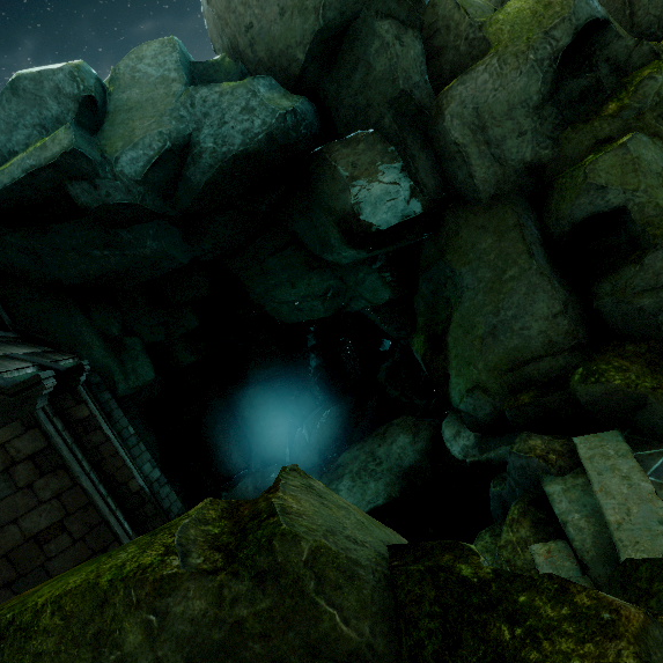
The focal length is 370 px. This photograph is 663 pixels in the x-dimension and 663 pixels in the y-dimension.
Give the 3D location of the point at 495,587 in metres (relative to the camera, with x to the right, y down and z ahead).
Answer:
(1.17, 1.82, 2.68)

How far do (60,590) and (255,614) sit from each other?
1.15 meters

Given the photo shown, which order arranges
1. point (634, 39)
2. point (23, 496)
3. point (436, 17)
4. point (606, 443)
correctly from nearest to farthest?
point (23, 496)
point (606, 443)
point (634, 39)
point (436, 17)

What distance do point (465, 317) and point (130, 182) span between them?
9.21 m

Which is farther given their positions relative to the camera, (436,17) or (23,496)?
(436,17)

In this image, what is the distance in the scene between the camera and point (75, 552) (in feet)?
17.2

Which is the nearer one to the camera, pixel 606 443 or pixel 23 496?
pixel 23 496

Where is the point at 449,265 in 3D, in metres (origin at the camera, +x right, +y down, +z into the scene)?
(3.16, -1.77, 9.87)

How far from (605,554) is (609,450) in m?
2.05

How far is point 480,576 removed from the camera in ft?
9.12

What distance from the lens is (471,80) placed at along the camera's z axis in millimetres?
8605

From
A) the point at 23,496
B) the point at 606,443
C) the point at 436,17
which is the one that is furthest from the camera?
the point at 436,17

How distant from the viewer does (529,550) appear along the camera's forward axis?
6.95 meters

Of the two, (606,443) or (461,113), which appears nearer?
(606,443)

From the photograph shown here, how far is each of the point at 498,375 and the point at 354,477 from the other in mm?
7505

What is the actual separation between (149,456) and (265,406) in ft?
35.1

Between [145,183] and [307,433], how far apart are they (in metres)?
17.9

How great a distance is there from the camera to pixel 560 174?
8654 mm

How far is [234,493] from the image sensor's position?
21196 mm

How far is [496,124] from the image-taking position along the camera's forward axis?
28.8 ft

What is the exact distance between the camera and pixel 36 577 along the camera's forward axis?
16.6ft

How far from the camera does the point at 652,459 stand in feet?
21.4

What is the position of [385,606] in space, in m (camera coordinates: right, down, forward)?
(0.38, 1.92, 2.63)
